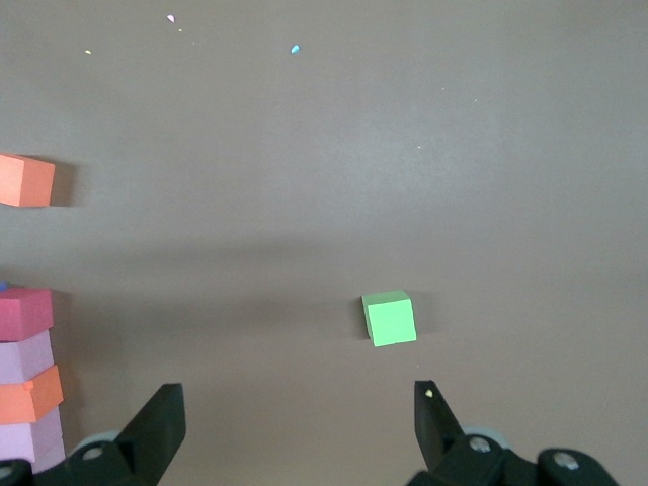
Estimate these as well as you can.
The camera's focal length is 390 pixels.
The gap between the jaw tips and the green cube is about 37.9 cm.
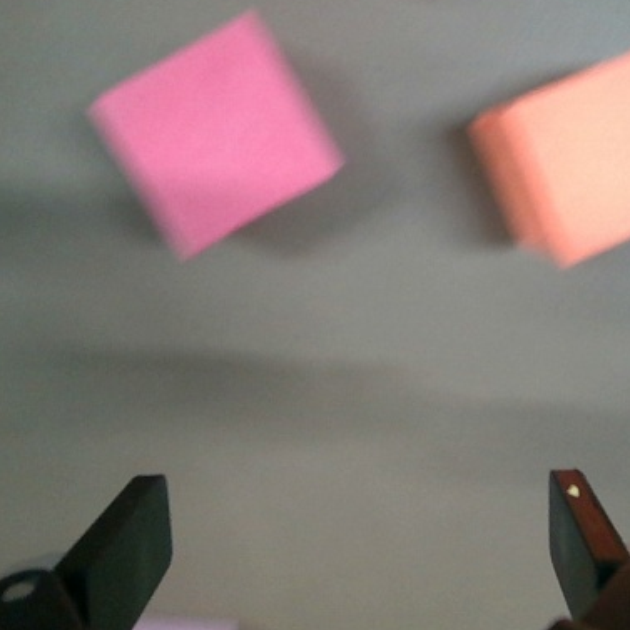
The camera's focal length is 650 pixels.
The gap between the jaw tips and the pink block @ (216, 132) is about 12.1 cm.
